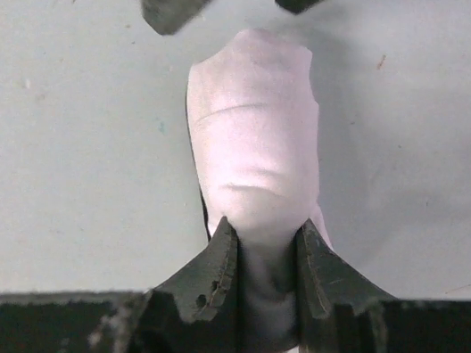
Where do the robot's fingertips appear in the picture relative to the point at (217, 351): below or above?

above

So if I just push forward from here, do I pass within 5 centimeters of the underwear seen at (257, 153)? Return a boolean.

true

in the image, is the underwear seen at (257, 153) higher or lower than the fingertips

higher

